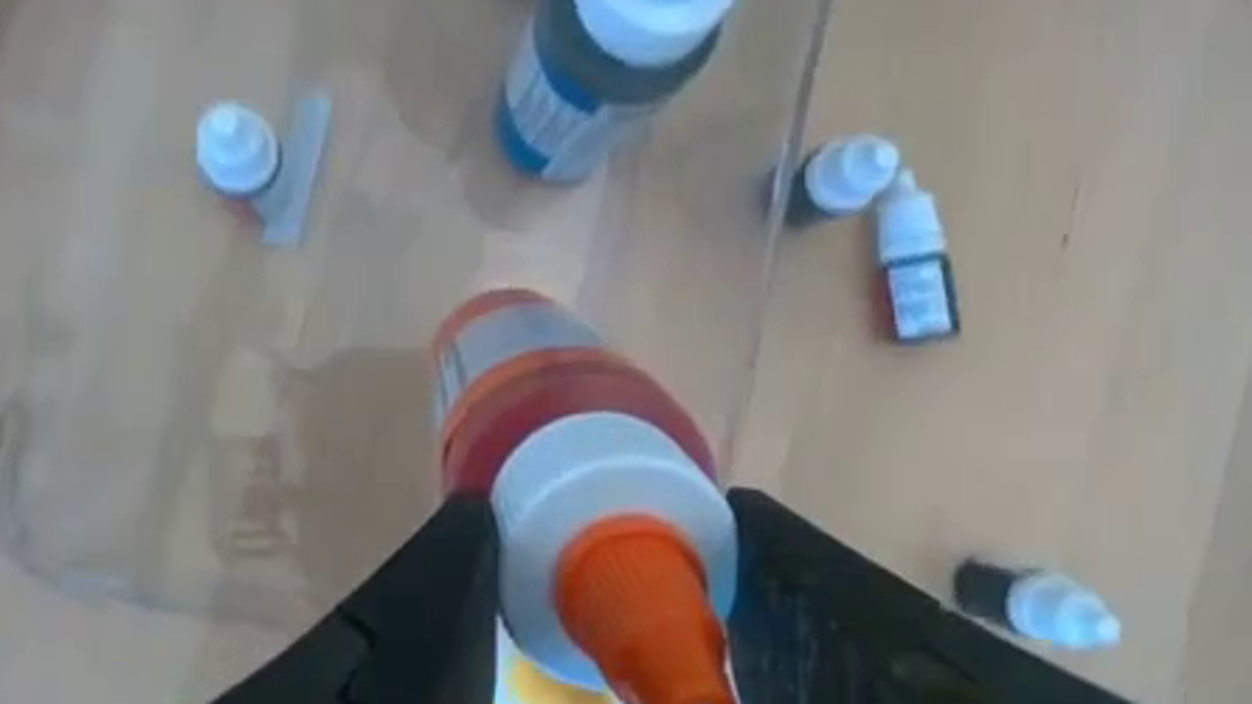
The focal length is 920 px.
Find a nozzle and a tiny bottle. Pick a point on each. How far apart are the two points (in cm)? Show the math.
Nozzle: pixel (634, 606), depth ≈ 8.3 cm
Tiny bottle: pixel (1033, 604), depth ≈ 23.8 cm
Gap across the image ≈ 13.1 cm
Depth gap = 23.8 - 8.3 = 15.5 cm
Total distance = sqrt(gap across the image^2 + depth gap^2) = sqrt(13.1^2 + 15.5^2) = 20.3 cm
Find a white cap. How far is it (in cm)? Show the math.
Position in the image: (240, 150)
Edges: (239, 105), (239, 195)
Size in pixels = 195 - 105 = 90 px
Actual size ≈ 2.0 cm
Distance = focal length * actual size / size in pixels = 920 * 2.0 / 90 = 20.4 cm
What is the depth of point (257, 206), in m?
0.236
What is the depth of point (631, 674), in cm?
7.9
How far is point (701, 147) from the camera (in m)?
0.261
